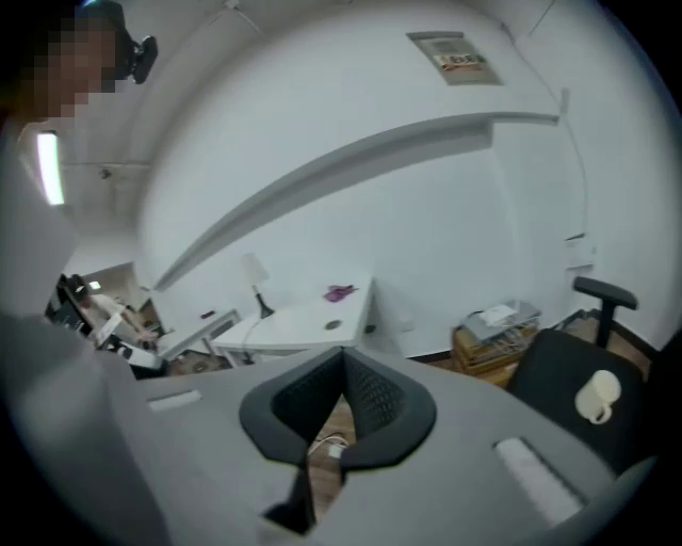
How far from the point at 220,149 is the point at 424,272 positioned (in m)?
1.67

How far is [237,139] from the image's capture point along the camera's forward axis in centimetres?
81.3

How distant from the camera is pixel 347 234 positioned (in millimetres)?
929

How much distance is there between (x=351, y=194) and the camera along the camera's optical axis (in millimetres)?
868

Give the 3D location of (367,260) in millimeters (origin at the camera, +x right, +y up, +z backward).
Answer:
(134, 43, -936)

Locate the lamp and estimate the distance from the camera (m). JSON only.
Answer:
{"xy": [255, 271], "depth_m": 0.792}

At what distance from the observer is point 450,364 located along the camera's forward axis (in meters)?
0.89

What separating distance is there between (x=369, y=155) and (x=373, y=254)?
1.843ft

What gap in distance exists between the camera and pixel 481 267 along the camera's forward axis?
76.4 cm

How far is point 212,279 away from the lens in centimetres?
139.6

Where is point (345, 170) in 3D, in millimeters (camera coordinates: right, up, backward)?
(9, 562, -840)

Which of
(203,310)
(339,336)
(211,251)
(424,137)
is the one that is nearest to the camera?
(339,336)

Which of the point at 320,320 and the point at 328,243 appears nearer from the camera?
the point at 320,320

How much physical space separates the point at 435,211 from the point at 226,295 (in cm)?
187.1

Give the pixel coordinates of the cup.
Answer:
(597, 396)

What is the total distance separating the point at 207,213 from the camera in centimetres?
101.6

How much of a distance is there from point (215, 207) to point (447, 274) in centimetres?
163.4

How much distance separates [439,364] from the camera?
0.93 meters

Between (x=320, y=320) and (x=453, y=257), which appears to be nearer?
(x=320, y=320)
